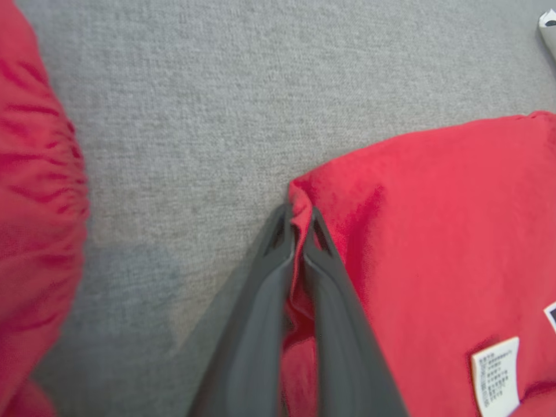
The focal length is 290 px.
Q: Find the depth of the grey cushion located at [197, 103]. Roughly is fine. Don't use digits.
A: Nine centimetres.
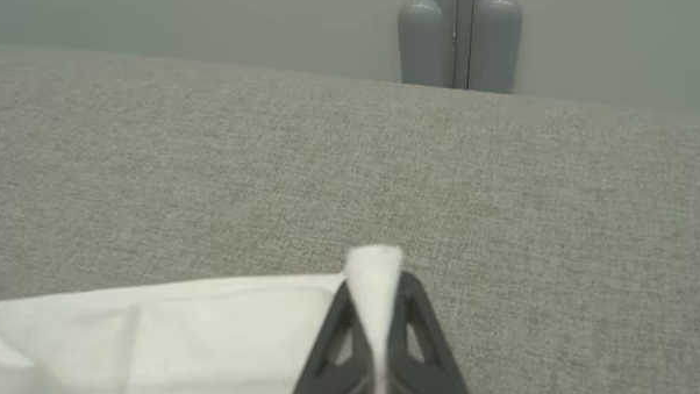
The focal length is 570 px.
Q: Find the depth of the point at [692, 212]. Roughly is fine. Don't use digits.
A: Seventeen centimetres.
